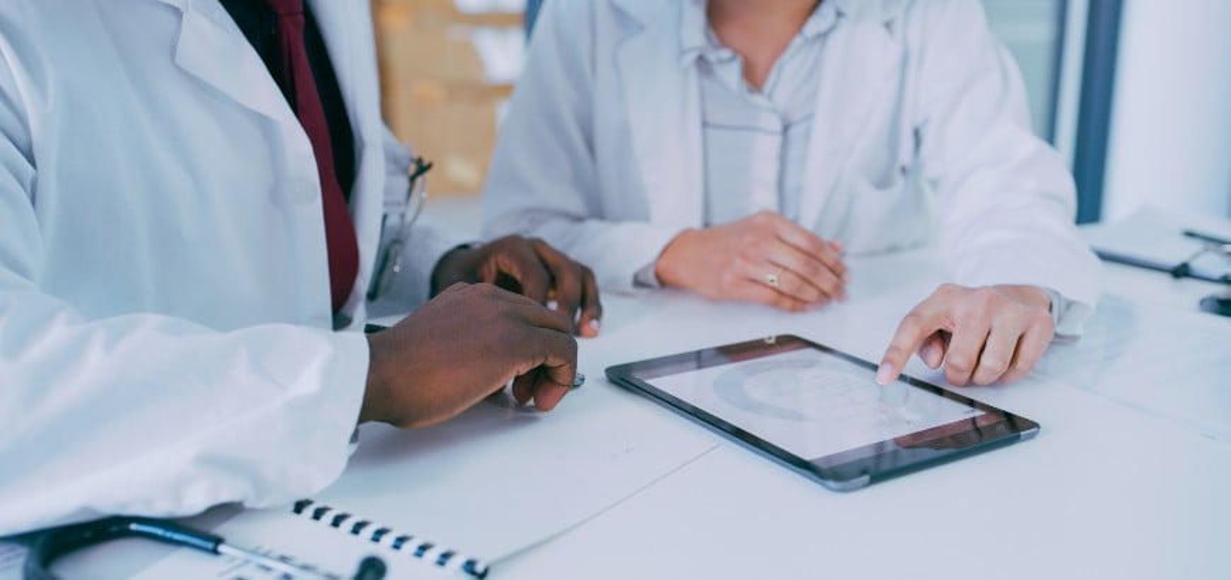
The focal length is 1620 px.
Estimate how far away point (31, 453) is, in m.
0.84
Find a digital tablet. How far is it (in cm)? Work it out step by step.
Location: (819, 408)
Edges: (607, 369), (1027, 437)
Apparent size = √((1027 − 607)² + (437 − 369)²) = 425 px
Physical size ≈ 26.0 cm
Depth = focal length × physical size / apparent size = 1620 × 26.0 / 425 = 99.1 cm
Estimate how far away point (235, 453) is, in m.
0.86
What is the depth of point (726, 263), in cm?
125.0
